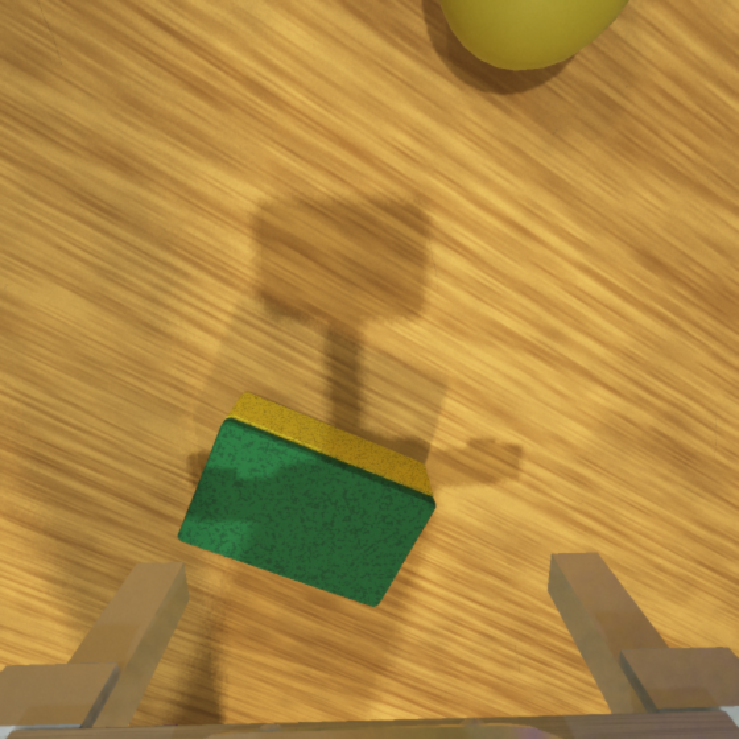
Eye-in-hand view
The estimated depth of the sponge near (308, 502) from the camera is 21.3 centimeters.
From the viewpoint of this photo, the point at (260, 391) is 23.7 centimeters away.
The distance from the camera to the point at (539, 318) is 22.9 centimeters.
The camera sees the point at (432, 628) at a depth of 29.1 centimeters.
